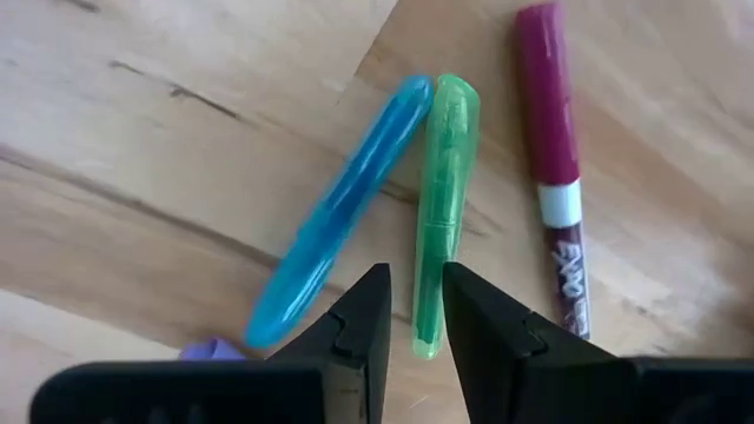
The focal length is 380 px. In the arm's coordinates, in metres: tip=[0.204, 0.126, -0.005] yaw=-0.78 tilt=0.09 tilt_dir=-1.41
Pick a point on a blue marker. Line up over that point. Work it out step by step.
Blue marker: at (343, 212)
Spot straight below the gripper: (415, 264)
Gap right in the picture ≈ -0.022 m
Gap up in the picture ≈ 0.018 m
Picture right, in the arm's axes = (cos(yaw), sin(yaw)) = (cos(-0.78), sin(-0.78)) = (0.711, -0.703)
Picture up, in the arm's axes = (-sin(yaw), cos(yaw)) = (0.703, 0.711)
Move = gap right × picture right + gap up × picture up = -0.022 × (0.711, -0.703) + 0.018 × (0.703, 0.711) = (-0.003, 0.028) m
Target = tip + move = (0.204, 0.126) + (-0.003, 0.028) = (0.201, 0.154) m
Length of the move = √((-0.003)² + 0.028²) = 0.028 m
Lined up before the move (within 0.02 m)? 0.028 ≥ 0.02, so no
